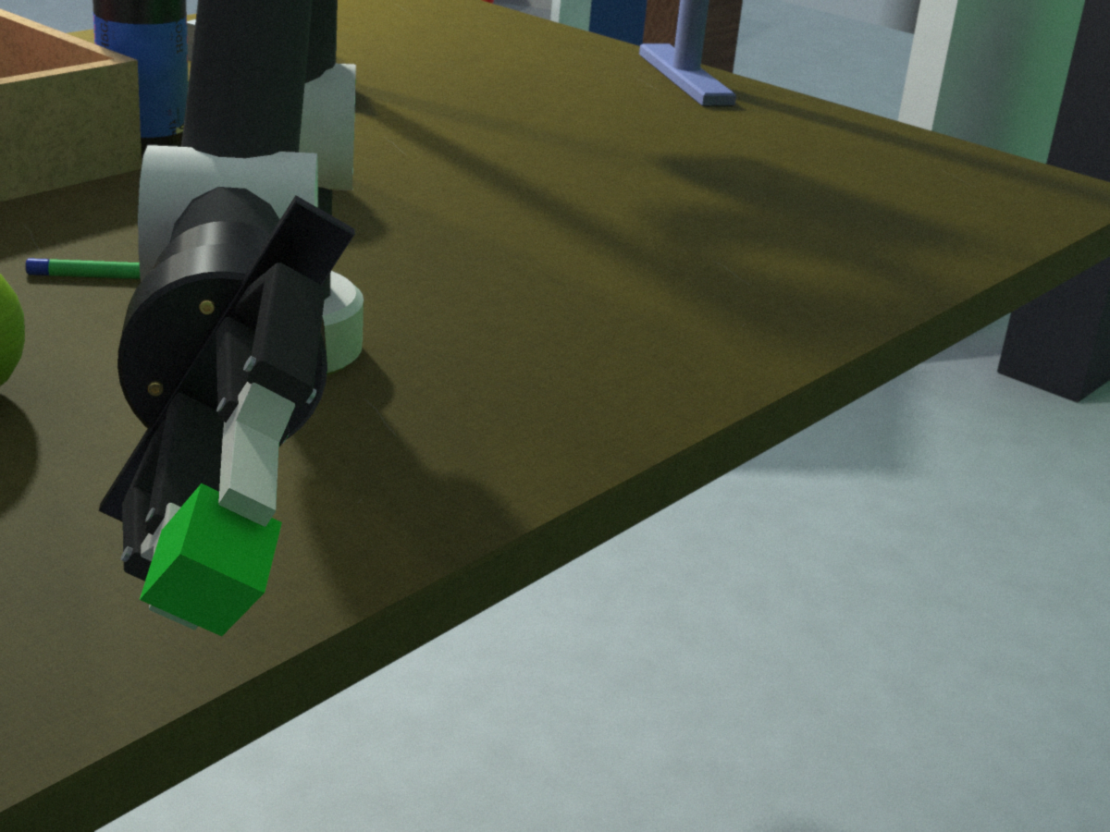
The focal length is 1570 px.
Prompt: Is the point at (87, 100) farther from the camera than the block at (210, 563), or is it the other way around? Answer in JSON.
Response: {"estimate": "point at (87, 100)"}

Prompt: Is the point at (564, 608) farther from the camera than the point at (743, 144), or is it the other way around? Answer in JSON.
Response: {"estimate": "point at (564, 608)"}

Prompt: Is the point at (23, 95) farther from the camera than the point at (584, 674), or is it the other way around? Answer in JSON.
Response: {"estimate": "point at (584, 674)"}

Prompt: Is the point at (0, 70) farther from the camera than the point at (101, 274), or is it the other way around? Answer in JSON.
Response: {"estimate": "point at (0, 70)"}

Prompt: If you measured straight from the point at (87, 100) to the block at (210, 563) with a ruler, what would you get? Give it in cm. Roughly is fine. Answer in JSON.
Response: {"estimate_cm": 70}

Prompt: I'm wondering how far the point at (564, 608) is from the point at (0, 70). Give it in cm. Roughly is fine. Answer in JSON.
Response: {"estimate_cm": 120}

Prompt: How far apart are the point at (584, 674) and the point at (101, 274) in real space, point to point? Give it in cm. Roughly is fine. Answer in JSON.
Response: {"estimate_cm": 122}

